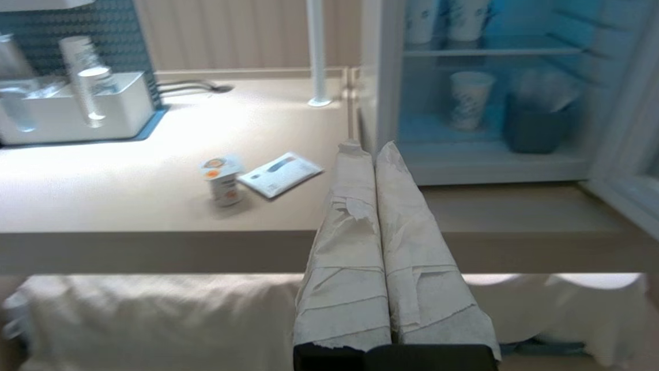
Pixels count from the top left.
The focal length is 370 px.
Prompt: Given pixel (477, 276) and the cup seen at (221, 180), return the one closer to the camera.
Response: cup seen at (221, 180)

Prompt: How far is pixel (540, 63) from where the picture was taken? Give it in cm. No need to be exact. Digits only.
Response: 59

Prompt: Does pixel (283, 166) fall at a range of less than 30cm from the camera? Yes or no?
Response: No

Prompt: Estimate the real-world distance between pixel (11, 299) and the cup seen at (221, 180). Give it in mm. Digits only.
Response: 704

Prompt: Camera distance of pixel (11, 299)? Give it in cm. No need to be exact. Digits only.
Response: 89

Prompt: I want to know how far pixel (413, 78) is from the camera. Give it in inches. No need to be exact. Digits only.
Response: 28

